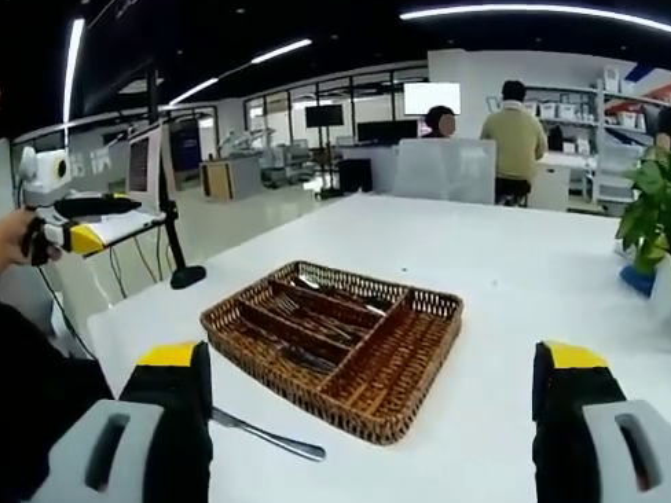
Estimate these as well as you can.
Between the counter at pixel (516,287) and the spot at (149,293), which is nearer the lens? the counter at pixel (516,287)
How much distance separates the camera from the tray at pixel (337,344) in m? 0.37 m
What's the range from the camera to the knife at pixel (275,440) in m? 0.28 m
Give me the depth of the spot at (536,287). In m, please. 0.48 m
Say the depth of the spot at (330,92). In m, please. 5.47 m
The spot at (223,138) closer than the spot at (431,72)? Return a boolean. false
